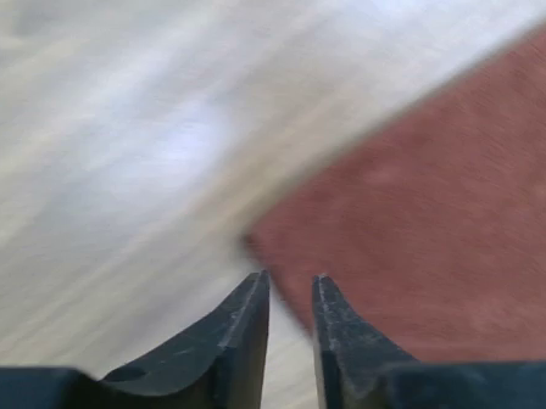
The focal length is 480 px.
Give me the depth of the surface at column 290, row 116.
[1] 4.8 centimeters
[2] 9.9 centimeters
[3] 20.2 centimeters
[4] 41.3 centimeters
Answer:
3
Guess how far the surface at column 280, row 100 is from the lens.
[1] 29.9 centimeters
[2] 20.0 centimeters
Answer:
2
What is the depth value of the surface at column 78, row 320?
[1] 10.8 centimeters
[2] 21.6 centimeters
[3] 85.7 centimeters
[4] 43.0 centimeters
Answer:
2
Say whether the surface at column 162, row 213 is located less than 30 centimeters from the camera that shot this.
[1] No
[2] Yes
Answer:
2
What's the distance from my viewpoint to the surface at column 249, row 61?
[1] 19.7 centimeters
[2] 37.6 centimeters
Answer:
1
